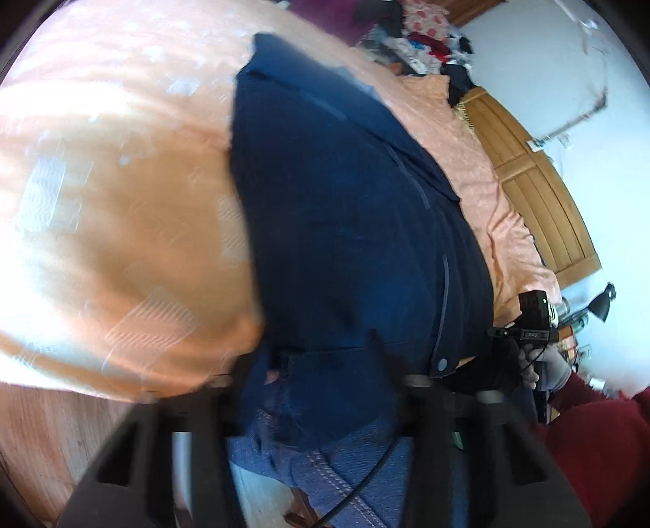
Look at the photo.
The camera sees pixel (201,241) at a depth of 10.1 centimetres.
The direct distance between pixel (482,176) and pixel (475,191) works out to 17.9 centimetres.
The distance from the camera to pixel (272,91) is 21.5 centimetres.
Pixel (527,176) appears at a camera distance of 102.2 centimetres.
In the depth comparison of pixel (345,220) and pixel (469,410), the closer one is pixel (469,410).
